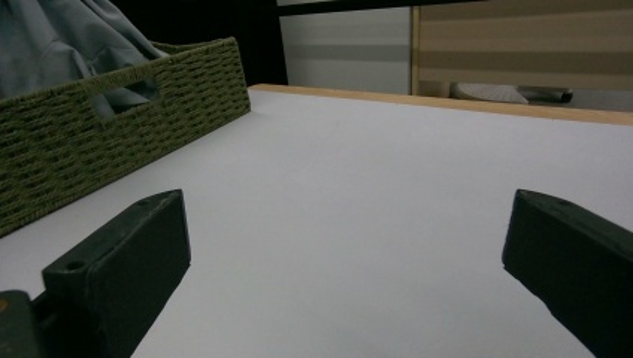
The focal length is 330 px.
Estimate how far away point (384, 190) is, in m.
0.308
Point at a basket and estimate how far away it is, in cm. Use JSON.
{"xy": [70, 149], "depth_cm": 35.5}
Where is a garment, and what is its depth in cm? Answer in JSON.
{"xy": [70, 41], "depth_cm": 37.2}
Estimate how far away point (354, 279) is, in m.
0.223
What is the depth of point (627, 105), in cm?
157.1
